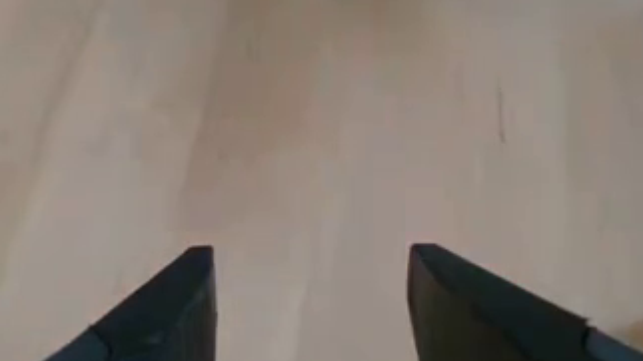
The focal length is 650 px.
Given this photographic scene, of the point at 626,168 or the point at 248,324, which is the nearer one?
the point at 248,324

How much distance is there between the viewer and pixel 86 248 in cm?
20.6

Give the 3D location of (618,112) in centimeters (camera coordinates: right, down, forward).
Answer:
(12.4, -2.9, 29.1)

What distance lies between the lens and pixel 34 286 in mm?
196

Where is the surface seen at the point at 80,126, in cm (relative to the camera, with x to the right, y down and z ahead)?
(-8.6, -1.9, 22.3)

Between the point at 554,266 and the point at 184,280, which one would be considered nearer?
the point at 184,280

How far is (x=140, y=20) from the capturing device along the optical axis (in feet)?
0.81

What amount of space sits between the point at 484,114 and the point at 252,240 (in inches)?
4.41

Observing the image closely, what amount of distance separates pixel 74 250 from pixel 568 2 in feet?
0.80

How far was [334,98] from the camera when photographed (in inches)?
10.08

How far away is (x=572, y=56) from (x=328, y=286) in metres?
0.16

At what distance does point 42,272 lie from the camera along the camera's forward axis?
199mm

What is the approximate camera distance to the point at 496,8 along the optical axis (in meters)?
0.30

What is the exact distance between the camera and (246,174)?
232 mm

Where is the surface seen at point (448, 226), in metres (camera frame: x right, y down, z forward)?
(0.045, 0.017, 0.246)

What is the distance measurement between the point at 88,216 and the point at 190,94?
0.06 meters

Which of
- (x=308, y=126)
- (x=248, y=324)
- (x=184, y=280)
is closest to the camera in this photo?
(x=184, y=280)

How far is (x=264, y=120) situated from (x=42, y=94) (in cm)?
8.2

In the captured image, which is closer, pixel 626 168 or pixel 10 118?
pixel 10 118

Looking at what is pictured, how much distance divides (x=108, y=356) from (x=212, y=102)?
182 mm

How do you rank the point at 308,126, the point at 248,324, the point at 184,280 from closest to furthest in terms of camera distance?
the point at 184,280 < the point at 248,324 < the point at 308,126

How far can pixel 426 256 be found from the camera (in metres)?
0.10

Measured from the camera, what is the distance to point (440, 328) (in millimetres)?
93
